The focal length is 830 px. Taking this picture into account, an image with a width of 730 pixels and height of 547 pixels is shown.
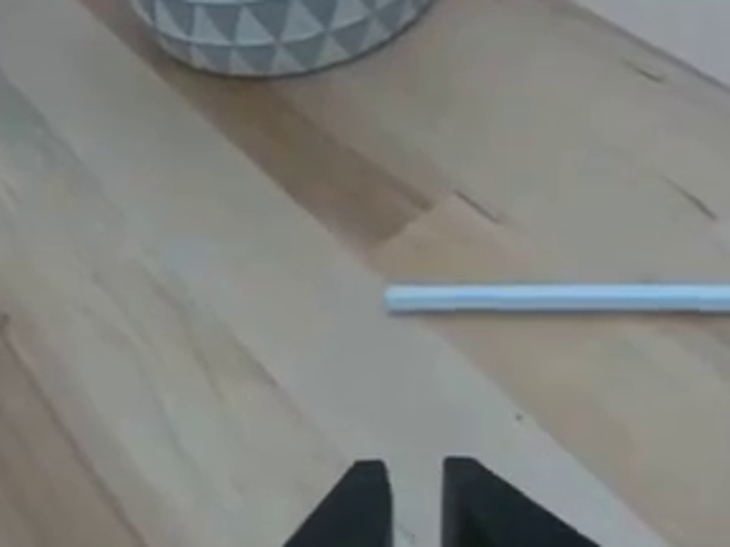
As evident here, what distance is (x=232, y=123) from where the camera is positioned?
29.4 centimetres

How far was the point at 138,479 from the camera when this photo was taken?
214mm

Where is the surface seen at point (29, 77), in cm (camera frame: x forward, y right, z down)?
(32.6, -13.2, -7.6)

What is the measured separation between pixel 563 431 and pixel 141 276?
0.135 m

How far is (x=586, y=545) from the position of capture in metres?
0.077

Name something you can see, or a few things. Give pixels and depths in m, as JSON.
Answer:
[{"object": "white pencil", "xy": [703, 296], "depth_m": 0.224}]

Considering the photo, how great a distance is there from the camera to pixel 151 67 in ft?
1.047

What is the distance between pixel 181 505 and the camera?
0.681 feet

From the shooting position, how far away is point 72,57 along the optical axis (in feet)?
1.083

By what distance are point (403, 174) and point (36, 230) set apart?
4.87 inches

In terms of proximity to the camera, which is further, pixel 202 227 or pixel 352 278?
pixel 202 227

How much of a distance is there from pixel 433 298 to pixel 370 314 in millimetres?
19

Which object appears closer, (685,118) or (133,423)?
(133,423)

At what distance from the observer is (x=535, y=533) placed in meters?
0.079

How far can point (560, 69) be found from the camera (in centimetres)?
28.8

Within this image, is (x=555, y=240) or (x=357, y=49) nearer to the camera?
(x=555, y=240)

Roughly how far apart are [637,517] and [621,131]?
128 mm

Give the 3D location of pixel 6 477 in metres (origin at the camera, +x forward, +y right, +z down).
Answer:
(0.219, -0.099, 0.056)
